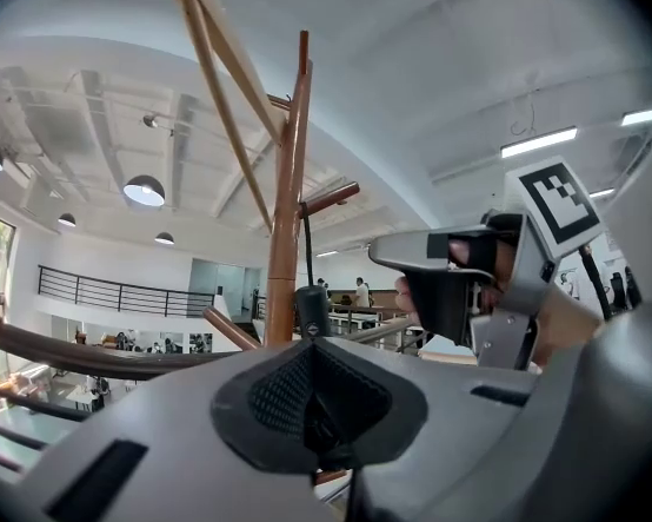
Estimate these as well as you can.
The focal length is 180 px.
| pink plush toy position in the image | Not in the image. |
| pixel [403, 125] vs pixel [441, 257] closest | pixel [441, 257] |
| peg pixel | [331, 198] |
